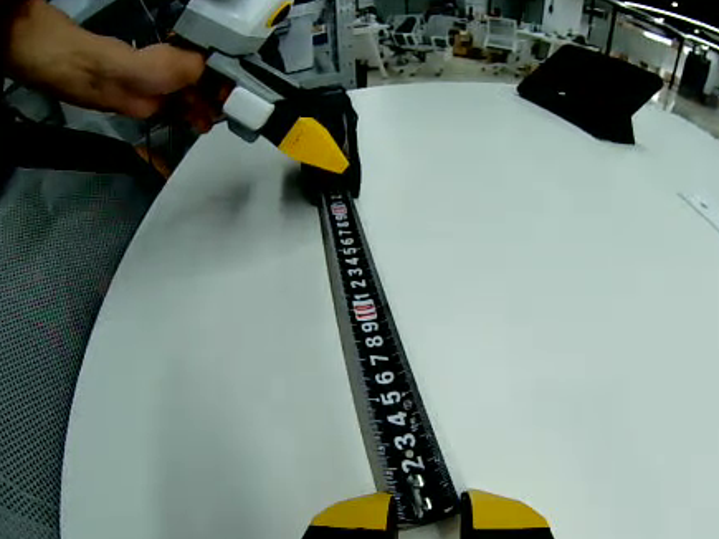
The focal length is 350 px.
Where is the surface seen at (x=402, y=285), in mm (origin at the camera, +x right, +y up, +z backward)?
(24, -9, -197)

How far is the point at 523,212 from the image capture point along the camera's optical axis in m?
0.24

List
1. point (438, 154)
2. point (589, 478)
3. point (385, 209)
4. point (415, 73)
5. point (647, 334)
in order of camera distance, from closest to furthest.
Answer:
1. point (589, 478)
2. point (647, 334)
3. point (385, 209)
4. point (438, 154)
5. point (415, 73)

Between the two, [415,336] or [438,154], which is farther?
[438,154]

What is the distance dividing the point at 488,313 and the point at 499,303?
0.01 meters

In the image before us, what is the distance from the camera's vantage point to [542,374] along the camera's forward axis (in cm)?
14.3

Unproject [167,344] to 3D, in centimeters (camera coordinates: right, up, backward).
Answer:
(-11.9, -4.0, -18.8)

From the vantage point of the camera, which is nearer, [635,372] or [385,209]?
[635,372]

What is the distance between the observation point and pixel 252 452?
0.14m

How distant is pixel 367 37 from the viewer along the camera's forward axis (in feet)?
10.79

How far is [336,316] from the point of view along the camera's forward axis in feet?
0.61

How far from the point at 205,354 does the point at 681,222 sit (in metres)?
0.40

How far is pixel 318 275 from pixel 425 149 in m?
0.19

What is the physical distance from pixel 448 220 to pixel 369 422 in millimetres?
156

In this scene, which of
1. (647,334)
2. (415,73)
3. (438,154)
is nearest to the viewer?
(647,334)

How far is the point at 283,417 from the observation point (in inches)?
5.78

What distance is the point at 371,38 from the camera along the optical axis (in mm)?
3299

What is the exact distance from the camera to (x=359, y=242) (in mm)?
215

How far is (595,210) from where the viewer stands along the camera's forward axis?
0.778 ft

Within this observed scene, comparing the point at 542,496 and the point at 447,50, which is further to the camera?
the point at 447,50

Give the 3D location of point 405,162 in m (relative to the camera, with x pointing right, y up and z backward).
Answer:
(0.039, 0.098, -0.309)

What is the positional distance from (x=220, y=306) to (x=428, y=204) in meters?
0.16

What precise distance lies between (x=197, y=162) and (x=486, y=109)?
0.38 metres
